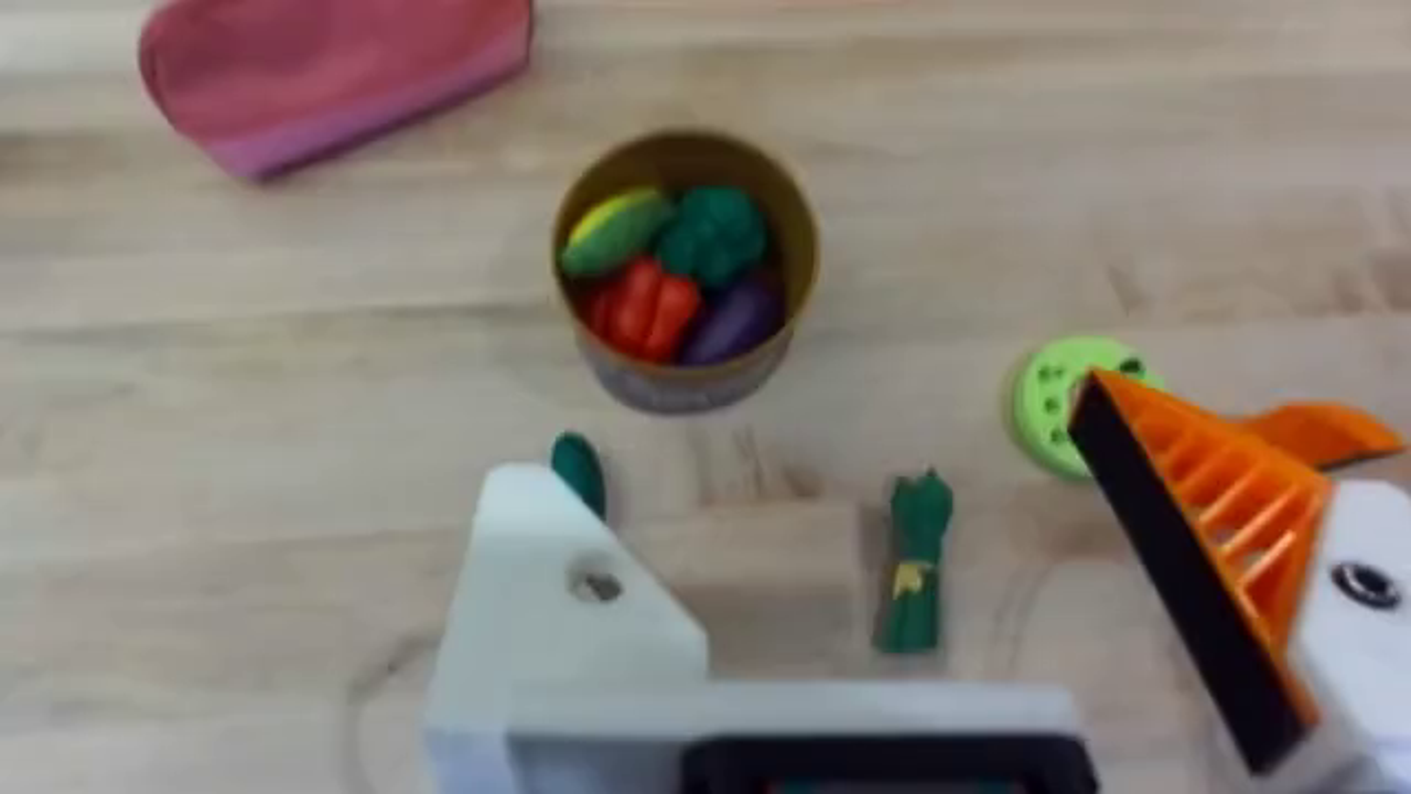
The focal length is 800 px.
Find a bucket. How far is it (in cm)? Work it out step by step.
Location: (688, 265)
Endpoints: (642, 139), (738, 397)
Size in pixels = √((738 - 642)² + (397 - 139)²) = 275 px
Real size ≈ 15.4 cm
Distance from the camera = focal length × real size / size in pixels = 800 × 15.4 / 275 = 44.8 cm
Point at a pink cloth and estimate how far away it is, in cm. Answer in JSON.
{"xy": [331, 78], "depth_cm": 50.9}
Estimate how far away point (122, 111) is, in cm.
56.0
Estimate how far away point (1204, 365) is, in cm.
52.0
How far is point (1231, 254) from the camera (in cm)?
54.8
